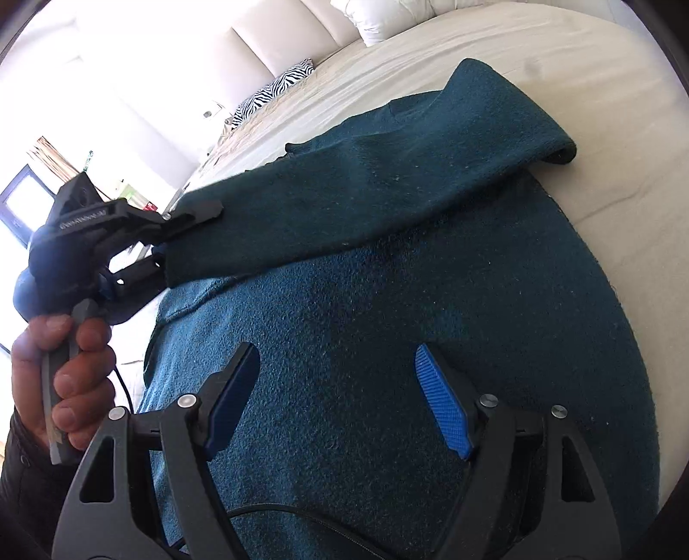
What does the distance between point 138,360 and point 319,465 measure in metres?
0.403

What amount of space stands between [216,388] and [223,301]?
184mm

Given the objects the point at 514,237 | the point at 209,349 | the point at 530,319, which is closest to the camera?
the point at 530,319

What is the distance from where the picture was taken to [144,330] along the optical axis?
1.193ft

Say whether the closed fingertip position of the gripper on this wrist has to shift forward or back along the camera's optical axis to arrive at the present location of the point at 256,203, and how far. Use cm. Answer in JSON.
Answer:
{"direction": "forward", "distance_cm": 2.7}

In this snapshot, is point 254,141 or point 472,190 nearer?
point 472,190

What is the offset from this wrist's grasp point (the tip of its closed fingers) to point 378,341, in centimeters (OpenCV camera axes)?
(1.9, -0.4, 0.3)

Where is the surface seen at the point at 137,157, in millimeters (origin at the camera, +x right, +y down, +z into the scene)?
(-1686, -1001, 1593)

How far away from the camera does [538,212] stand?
111 mm

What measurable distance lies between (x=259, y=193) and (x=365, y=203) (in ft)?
0.218

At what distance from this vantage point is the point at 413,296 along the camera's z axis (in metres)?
0.134

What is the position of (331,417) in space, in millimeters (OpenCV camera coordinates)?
(-3, 71, 122)

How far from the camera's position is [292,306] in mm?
183

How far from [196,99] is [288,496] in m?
2.429

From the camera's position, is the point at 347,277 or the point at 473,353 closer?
the point at 473,353

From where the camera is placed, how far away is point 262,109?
1157 mm

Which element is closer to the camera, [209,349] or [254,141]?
[209,349]

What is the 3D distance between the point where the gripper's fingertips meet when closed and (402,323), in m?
0.034

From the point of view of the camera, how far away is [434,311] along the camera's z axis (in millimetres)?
123

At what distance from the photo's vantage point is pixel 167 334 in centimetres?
30.3

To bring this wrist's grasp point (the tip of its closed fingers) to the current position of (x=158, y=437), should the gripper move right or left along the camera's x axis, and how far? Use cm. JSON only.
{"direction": "left", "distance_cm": 5.2}

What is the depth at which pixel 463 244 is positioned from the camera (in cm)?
13.1

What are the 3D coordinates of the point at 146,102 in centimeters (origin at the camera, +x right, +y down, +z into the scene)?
(-170.0, -154.9, 151.0)

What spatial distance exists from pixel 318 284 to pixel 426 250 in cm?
7.5

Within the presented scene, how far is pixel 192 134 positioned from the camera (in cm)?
185.0

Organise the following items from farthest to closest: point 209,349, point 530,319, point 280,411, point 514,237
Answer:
point 209,349
point 280,411
point 514,237
point 530,319

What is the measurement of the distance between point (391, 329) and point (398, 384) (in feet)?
0.094
